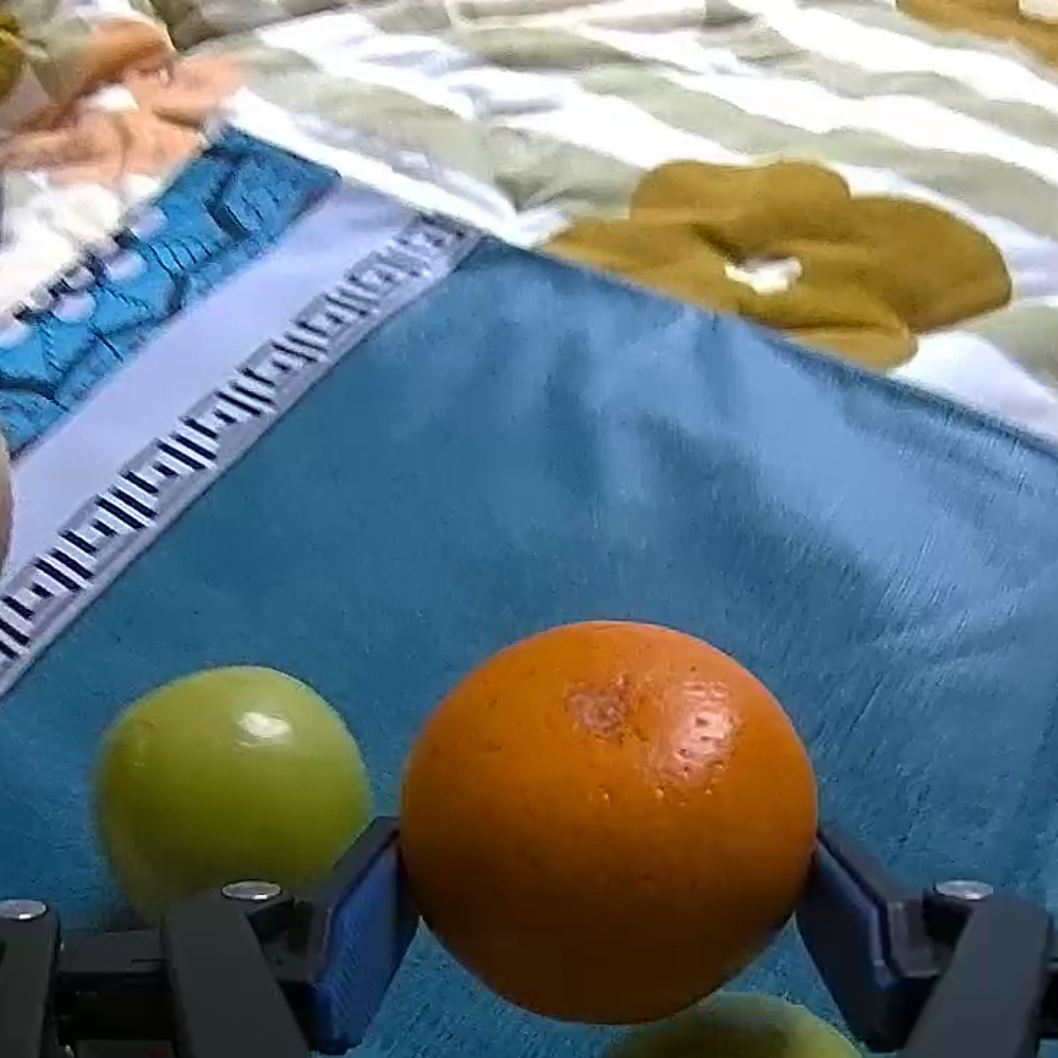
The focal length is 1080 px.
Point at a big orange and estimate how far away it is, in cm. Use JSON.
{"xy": [604, 803], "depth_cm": 11.4}
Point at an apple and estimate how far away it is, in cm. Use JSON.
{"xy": [227, 777], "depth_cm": 18.0}
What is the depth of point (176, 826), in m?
0.18
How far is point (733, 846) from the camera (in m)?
0.12
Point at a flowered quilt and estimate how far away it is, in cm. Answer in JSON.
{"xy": [964, 163], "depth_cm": 70.7}
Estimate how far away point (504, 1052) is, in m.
0.20
